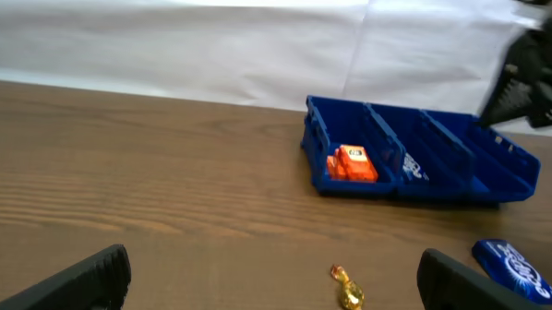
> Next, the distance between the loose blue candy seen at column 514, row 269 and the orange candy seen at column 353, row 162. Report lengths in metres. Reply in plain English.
Straight-line distance, the loose blue candy seen at column 514, row 269 to the orange candy seen at column 353, row 162: 0.197m.
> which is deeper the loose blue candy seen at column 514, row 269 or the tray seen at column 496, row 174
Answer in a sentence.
Looking at the loose blue candy seen at column 514, row 269 and the tray seen at column 496, row 174, the one further back is the tray.
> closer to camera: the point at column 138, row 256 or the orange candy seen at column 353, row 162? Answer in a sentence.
Of the two, the point at column 138, row 256 and the orange candy seen at column 353, row 162, the one nearest the camera is the point at column 138, row 256.
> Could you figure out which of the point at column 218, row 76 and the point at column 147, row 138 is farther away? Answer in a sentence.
Of the point at column 218, row 76 and the point at column 147, row 138, the one farther from the camera is the point at column 218, row 76.
